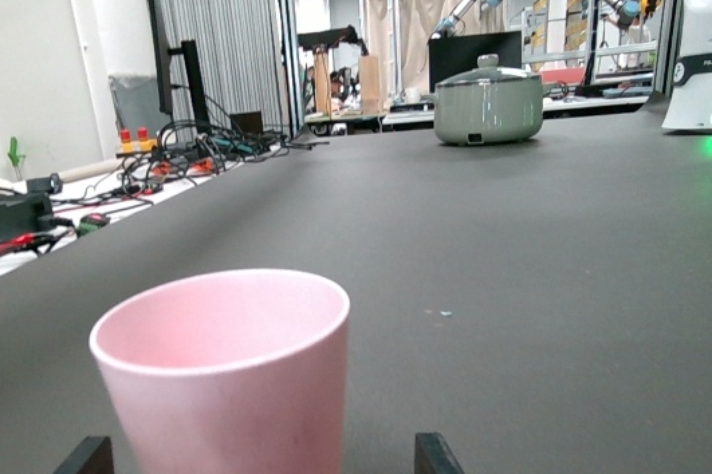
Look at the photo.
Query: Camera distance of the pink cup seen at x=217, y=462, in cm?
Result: 13.6 centimeters
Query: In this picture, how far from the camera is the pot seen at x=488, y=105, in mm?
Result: 1143 millimeters
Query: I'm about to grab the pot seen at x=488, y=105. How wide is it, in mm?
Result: 238 millimeters
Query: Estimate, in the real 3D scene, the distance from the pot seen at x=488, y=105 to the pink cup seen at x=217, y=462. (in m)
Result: 1.177 meters
